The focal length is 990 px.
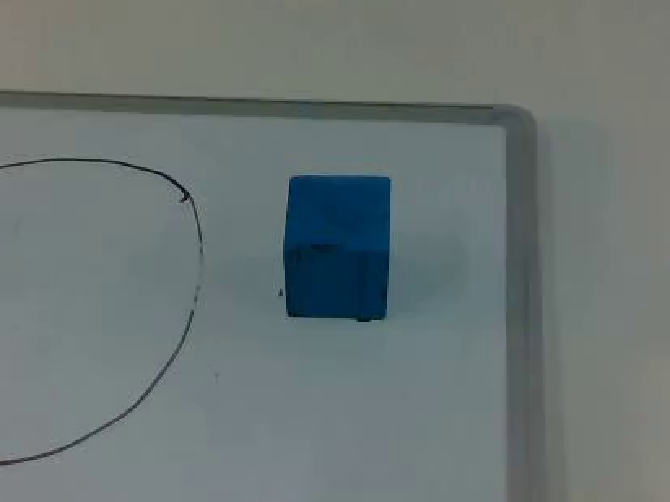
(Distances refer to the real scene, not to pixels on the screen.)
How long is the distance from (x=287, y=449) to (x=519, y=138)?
0.770 feet

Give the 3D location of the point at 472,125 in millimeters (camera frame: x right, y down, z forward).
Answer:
(77, -70, 569)

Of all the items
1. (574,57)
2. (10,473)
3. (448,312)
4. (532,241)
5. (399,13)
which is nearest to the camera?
(10,473)

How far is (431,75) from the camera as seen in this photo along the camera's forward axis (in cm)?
61.0

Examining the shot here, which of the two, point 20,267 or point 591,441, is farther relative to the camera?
point 20,267

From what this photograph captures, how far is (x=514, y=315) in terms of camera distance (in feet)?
1.55

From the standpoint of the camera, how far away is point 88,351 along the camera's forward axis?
1.528 ft

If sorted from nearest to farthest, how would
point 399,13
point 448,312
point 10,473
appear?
1. point 10,473
2. point 448,312
3. point 399,13

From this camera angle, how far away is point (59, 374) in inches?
18.00

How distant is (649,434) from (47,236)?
1.027 feet

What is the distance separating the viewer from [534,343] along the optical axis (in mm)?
462

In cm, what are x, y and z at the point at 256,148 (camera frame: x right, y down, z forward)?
(-4.5, -5.8, 56.4)

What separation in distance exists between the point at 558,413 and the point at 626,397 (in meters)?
0.03

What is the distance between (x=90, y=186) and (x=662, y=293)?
0.30m

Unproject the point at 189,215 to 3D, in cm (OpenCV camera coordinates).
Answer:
(-7.8, -1.9, 52.9)

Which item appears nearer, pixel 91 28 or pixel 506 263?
pixel 506 263

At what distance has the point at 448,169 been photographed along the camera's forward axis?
0.55 m

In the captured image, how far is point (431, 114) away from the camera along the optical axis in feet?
1.90

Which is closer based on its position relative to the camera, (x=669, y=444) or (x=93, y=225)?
(x=669, y=444)

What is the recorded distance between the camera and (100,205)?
537 mm

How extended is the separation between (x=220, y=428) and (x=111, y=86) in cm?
27.2

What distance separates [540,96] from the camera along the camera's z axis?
23.23 inches

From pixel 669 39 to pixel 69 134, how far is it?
0.36m
